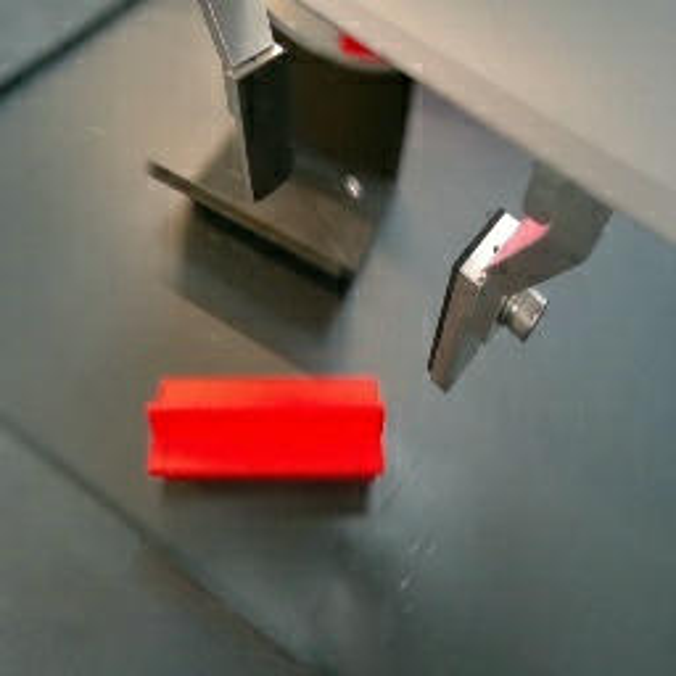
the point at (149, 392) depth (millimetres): 212
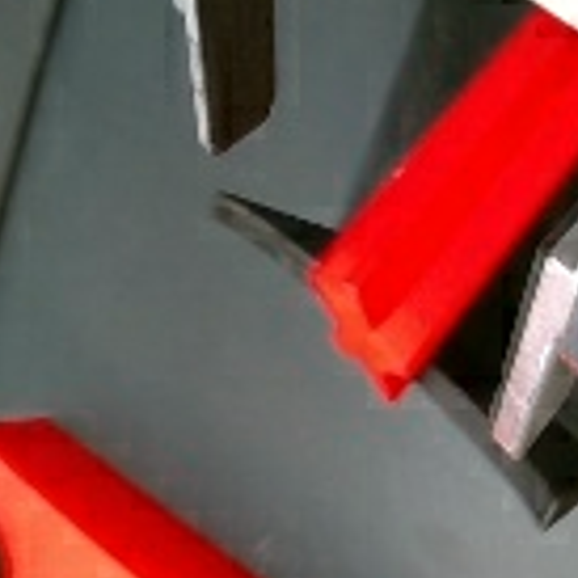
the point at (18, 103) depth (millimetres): 385
